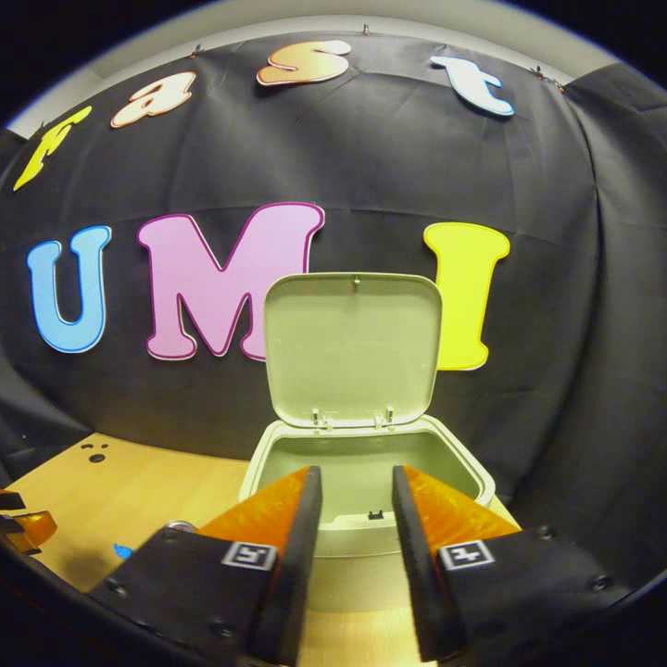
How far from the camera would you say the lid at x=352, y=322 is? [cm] 30.8
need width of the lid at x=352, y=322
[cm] 19.0
